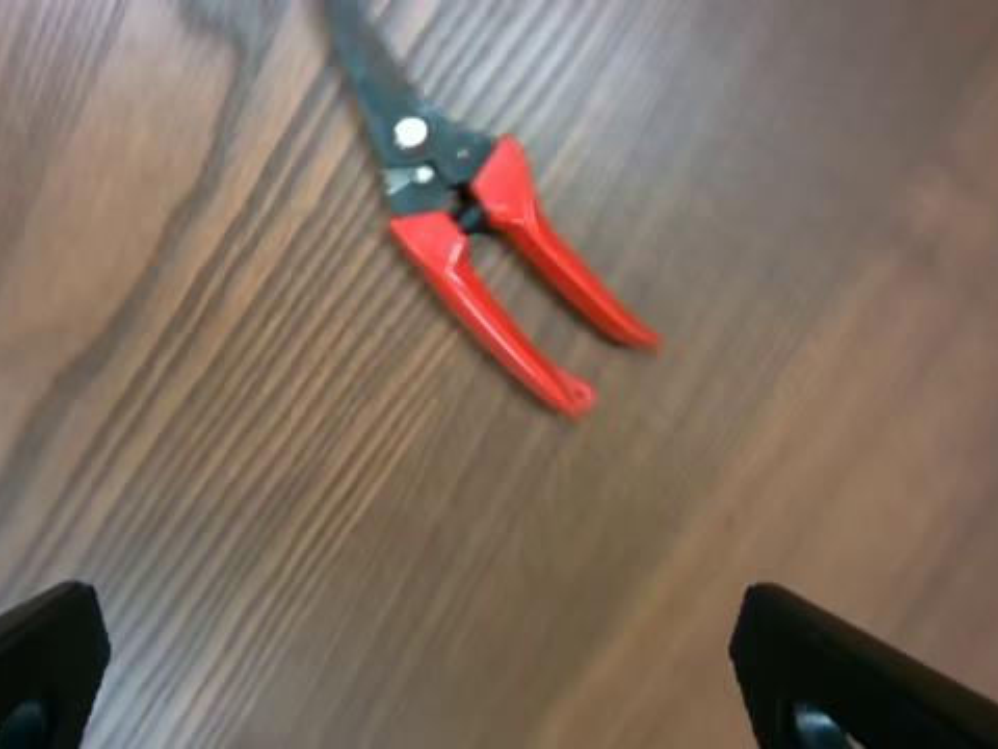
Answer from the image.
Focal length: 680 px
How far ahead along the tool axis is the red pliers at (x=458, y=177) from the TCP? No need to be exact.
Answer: 0.16 m
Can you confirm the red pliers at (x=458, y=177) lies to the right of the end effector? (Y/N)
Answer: Y
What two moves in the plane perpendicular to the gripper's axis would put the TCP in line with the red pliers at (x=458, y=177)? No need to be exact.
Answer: right 0.01 m; up 0.03 m
